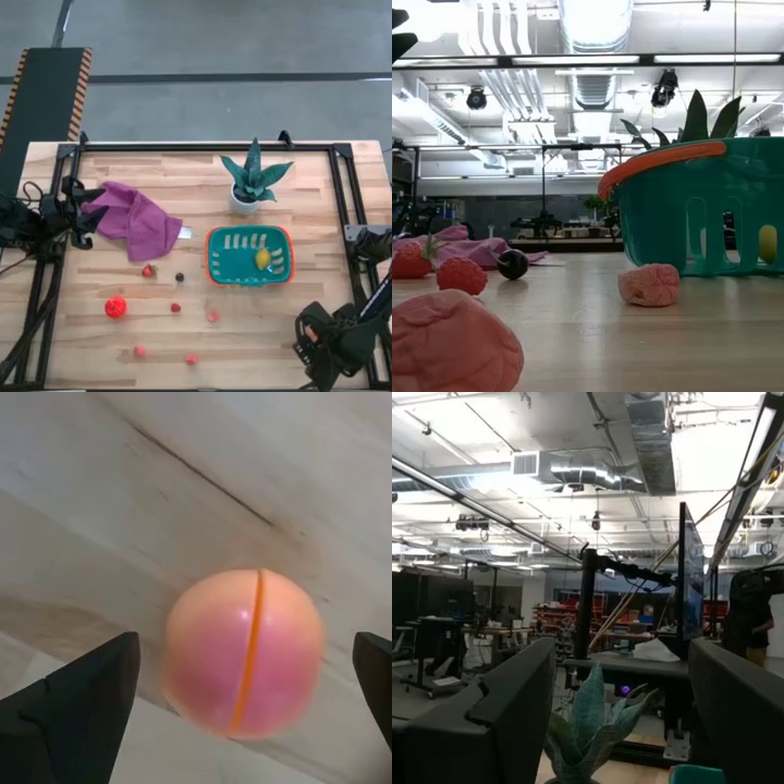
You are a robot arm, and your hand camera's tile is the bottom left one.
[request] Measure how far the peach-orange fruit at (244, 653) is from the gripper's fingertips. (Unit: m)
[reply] 0.009 m.
